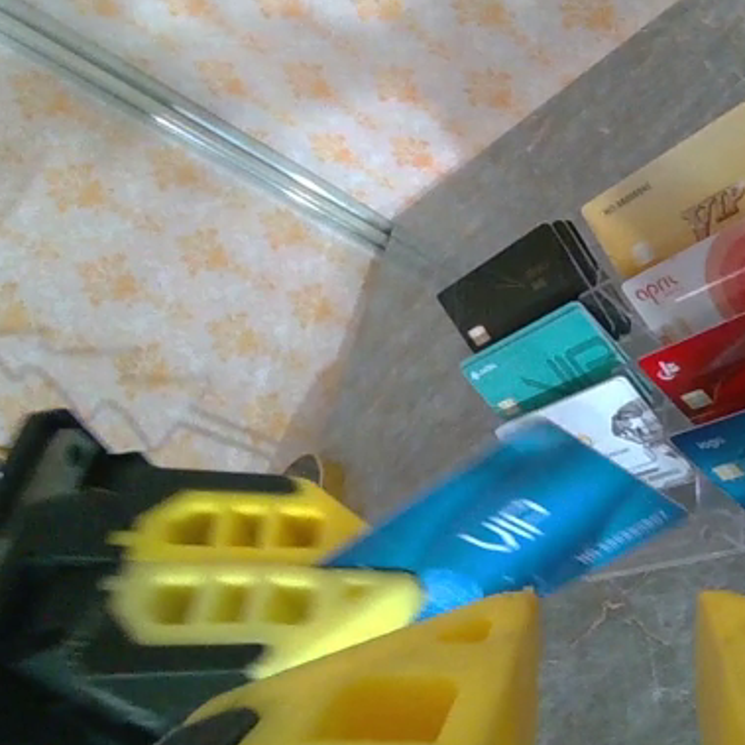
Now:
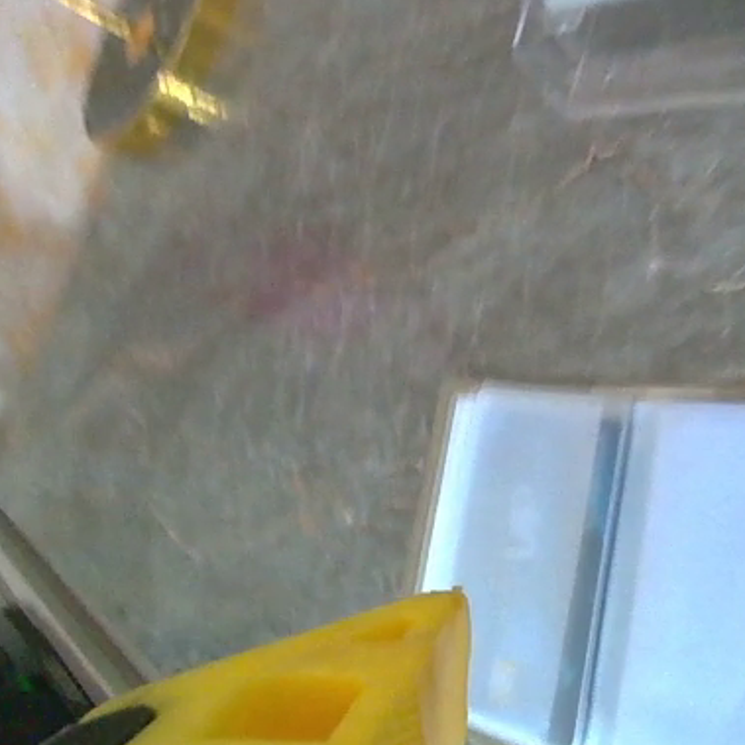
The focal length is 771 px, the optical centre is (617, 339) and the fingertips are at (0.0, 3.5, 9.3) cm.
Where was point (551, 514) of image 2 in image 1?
out of view
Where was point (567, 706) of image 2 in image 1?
out of view
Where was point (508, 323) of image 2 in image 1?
out of view
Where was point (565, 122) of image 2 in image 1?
[585, 583]
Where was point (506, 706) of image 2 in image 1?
out of view
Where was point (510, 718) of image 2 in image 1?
out of view
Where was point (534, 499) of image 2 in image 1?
out of view
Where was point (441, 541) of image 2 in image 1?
out of view
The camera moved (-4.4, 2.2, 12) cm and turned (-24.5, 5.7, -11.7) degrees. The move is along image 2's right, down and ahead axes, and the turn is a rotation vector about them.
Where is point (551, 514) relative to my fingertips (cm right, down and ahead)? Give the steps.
In image 1: out of view, so can't triangulate
Depth ~ 22.0 cm
Right of the camera = (x - centre x) * depth / focal length = (551 - 617) * 22.0 / 771 = -1.9 cm
Down from the camera = (y - centre y) * depth / focal length = (514 - 339) * 22.0 / 771 = 5.0 cm
From the fingertips = (right, down, depth) - fingertips = (-1.9, 5.0, 22.0) - (0.0, 3.5, 9.3) = (-1.9, 1.5, 12.7) cm
Between the fingers? no
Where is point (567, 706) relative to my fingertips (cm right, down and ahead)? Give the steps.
In image 1: out of view, so can't triangulate
Depth ~ 20.0 cm
Right of the camera = (x - centre x) * depth / focal length = (567 - 617) * 20.0 / 771 = -1.3 cm
Down from the camera = (y - centre y) * depth / focal length = (706 - 339) * 20.0 / 771 = 9.5 cm
From the fingertips = (right, down, depth) - fingertips = (-1.3, 9.5, 20.0) - (0.0, 3.5, 9.3) = (-1.3, 6.0, 10.7) cm
Between the fingers? no
